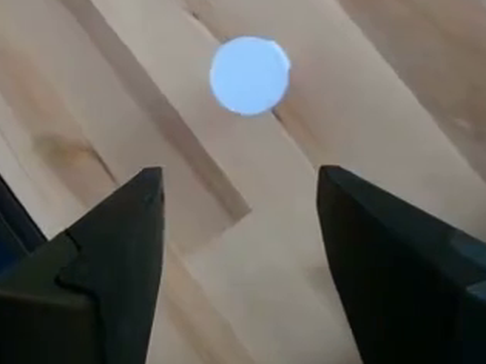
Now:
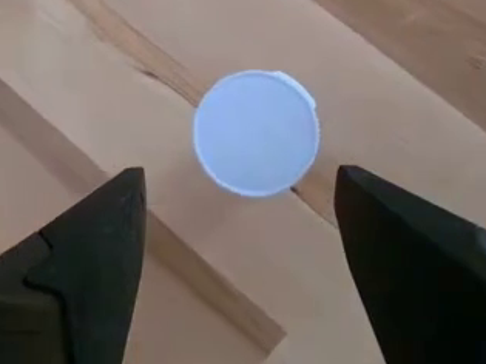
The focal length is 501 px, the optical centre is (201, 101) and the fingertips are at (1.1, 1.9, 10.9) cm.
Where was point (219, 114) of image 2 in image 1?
[226, 61]
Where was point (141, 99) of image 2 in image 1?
[185, 33]
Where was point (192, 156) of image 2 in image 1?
[208, 84]
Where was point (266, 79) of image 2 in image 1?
[263, 45]
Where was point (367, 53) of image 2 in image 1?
[353, 31]
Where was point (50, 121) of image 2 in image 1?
[119, 35]
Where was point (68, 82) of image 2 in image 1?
[136, 9]
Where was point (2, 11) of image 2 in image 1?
out of view
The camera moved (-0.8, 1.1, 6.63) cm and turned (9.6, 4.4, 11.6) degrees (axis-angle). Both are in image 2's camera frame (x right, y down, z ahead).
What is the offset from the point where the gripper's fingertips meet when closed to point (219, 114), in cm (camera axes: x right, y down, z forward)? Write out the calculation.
Match in image 1: (226, 61)
Lens distortion: small
Without the rotation = (226, 61) rotated by (-9.6, -4.4, -11.6) degrees = (188, 144)
Shift in x = 188 − 219 = -31 px
Pixels from centre = 188 − 201 = -13 px
Depth = (focal length × move right − pixels from centre × move ahead) / shift = (501 × (-0.8) − (-13) × 6.63) / (-31) = (-400.8 − (-86.19)) / (-31) = -314.61 / (-31) = 10.1 cm
Right of the camera = (x − centre x) × depth / focal length = (219 − 201) × 10.1 / 501 = 0.4 cm
Down from the camera = (y − centre y) × depth / focal length = (114 − 101) × 10.1 / 501 = 0.3 cm
From the fingertips = (right, down, depth) − fingertips = (0.4, 0.3, 10.1) − (1.1, 1.9, 10.9) = (-0.7, -1.6, -0.8) cm
Between the fingers? maybe
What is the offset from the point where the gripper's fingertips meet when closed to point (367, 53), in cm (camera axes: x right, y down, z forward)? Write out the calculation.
Match in image 1: (353, 31)
Lens distortion: small
Without the rotation = (353, 31) rotated by (-9.6, -4.4, -11.6) degrees = (302, 91)
Shift in x = 302 − 367 = -65 px
Pixels from centre = 302 − 201 = 101 px
Depth = (focal length × move right − pixels from centre × move ahead) / shift = (501 × (-0.8) − 101 × 6.63) / (-65) = (-400.8 − 669.63) / (-65) = -1070.43 / (-65) = 16.5 cm
Right of the camera = (x − centre x) × depth / focal length = (367 − 201) × 16.5 / 501 = 5.5 cm
Down from the camera = (y − centre y) × depth / focal length = (53 − 101) × 16.5 / 501 = -1.6 cm
From the fingertips = (right, down, depth) − fingertips = (5.5, -1.6, 16.5) − (1.1, 1.9, 10.9) = (4.4, -3.5, 5.6) cm
Between the fingers? no
